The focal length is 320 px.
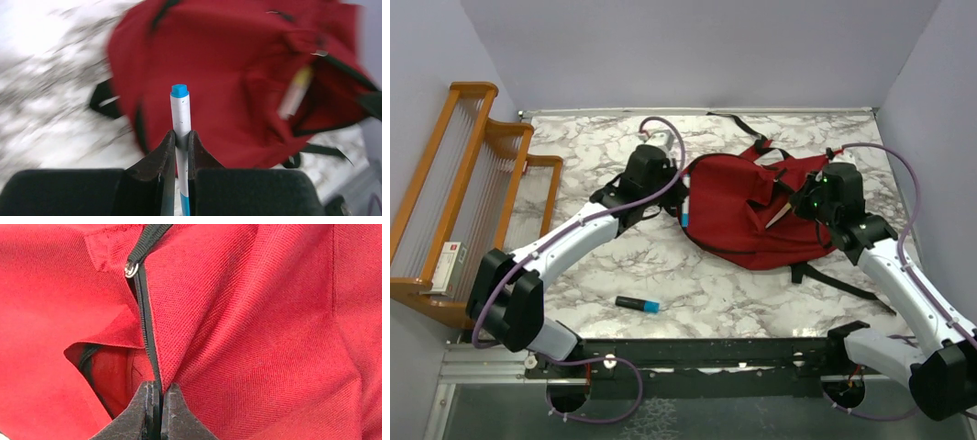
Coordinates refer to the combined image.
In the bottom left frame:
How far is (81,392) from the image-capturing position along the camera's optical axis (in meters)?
0.297

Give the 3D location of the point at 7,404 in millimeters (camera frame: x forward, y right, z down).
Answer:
(312, -185, 73)

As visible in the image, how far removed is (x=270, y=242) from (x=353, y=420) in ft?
0.462

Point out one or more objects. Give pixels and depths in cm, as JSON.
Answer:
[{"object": "red fabric", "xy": [275, 317], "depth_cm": 22.1}]

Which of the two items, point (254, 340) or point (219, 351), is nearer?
point (219, 351)

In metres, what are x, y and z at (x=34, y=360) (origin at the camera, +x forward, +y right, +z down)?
(0.305, -0.152, 0.028)

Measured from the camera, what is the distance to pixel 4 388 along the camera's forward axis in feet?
1.022

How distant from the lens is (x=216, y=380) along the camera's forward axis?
0.686 feet

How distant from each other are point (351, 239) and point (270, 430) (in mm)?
152

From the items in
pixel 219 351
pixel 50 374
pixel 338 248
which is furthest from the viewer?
pixel 50 374

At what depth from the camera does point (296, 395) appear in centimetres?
22.8

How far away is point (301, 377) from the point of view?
0.755 ft

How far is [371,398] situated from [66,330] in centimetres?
25.8

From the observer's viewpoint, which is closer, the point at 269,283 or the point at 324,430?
the point at 269,283

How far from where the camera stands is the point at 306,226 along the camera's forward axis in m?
0.198

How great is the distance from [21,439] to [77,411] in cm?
7.4

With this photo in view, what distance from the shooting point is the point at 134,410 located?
103mm

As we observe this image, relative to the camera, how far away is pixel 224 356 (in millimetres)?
203
